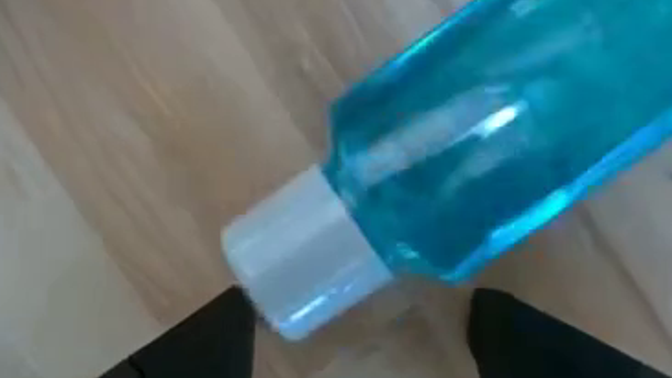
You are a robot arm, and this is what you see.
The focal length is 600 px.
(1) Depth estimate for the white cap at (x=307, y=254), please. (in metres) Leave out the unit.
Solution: 0.089
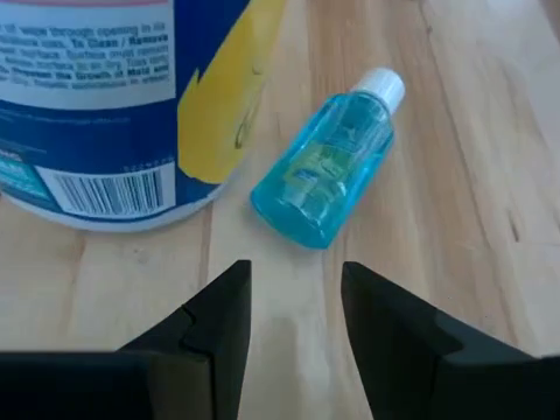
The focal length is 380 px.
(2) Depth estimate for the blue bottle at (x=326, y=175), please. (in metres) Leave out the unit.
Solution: 0.143
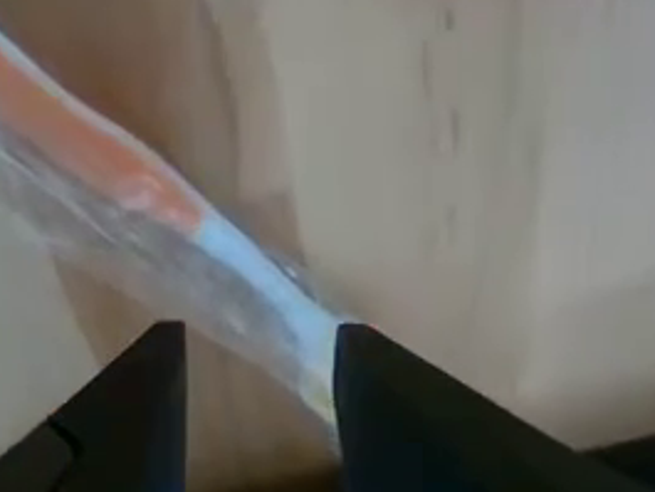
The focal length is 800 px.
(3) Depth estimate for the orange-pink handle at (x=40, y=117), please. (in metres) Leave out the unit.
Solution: 0.117
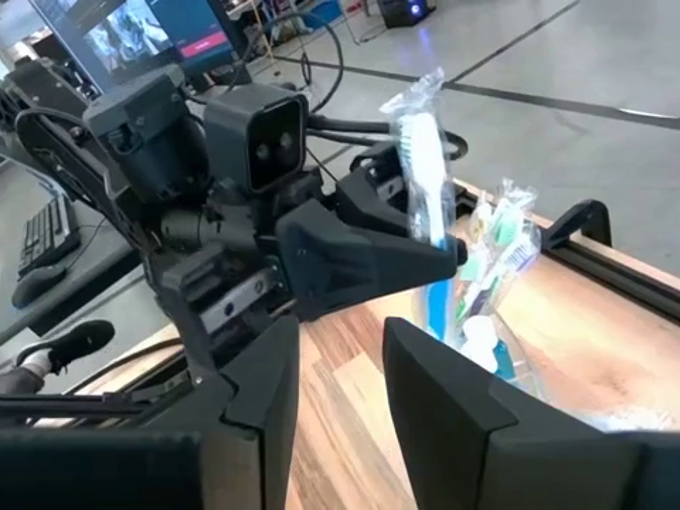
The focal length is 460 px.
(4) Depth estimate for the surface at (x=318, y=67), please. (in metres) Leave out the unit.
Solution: 4.692
